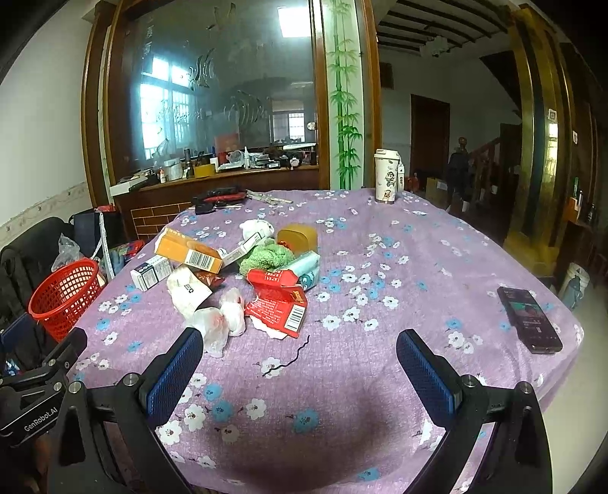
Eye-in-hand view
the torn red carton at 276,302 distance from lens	29.5 centimeters
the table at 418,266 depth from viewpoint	38.1 centimeters
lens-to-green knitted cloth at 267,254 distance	32.1 centimeters
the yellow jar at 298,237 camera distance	38.0 centimeters
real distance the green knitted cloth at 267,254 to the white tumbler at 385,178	57.5 centimeters
